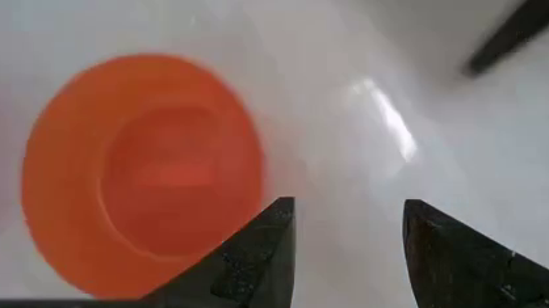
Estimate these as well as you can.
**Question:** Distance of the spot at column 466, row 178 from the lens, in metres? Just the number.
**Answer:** 0.239

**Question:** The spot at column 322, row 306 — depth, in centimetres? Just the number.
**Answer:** 24.3

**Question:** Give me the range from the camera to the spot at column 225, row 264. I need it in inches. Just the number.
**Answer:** 2.8

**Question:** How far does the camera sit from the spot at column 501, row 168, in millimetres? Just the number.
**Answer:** 237

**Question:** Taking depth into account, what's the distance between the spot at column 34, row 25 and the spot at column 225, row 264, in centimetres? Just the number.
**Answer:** 26.7

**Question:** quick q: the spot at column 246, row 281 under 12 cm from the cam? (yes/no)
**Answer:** Yes

